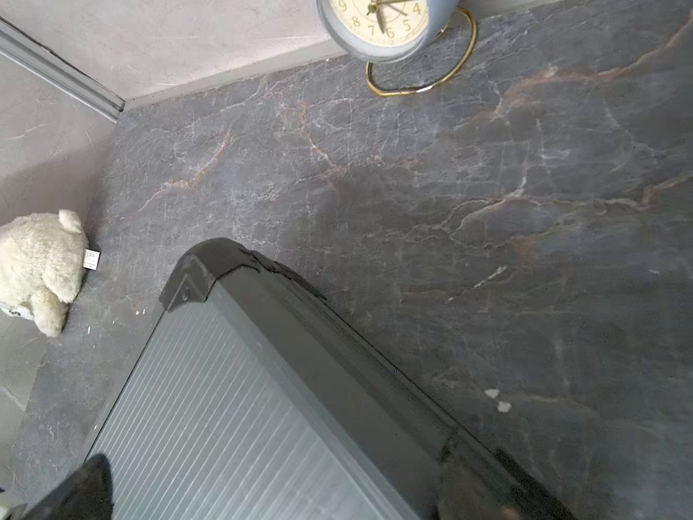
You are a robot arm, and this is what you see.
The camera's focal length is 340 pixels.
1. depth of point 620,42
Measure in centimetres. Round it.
Around 21 centimetres.
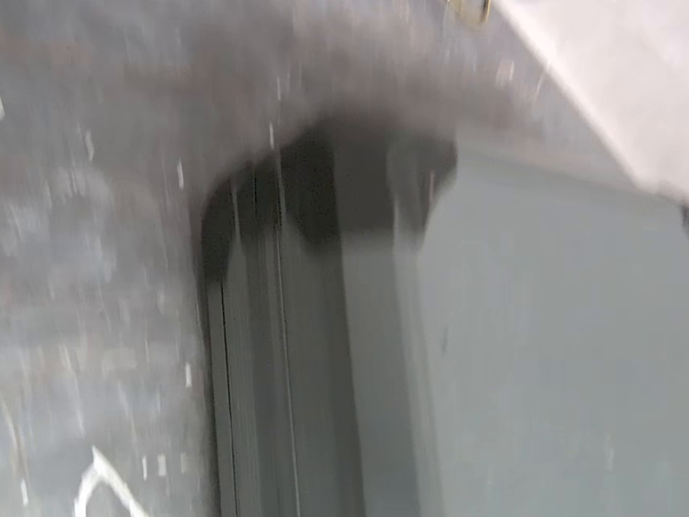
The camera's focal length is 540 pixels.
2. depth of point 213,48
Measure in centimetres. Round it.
Around 25 centimetres.
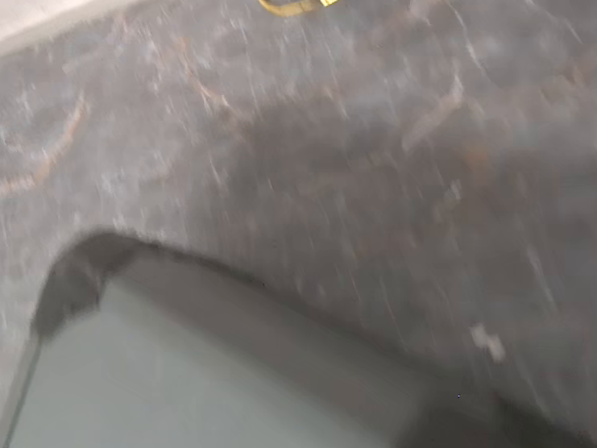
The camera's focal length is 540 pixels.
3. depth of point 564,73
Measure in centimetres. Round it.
Around 23 centimetres.
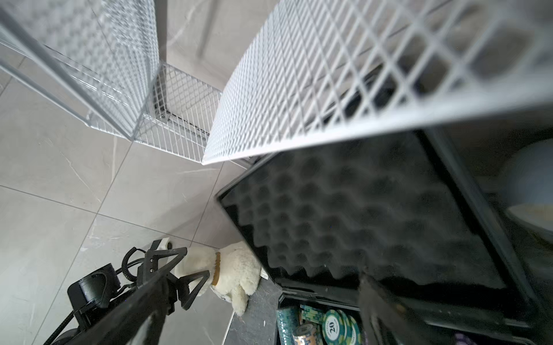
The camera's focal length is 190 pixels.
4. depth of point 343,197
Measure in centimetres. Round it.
Around 22 centimetres.
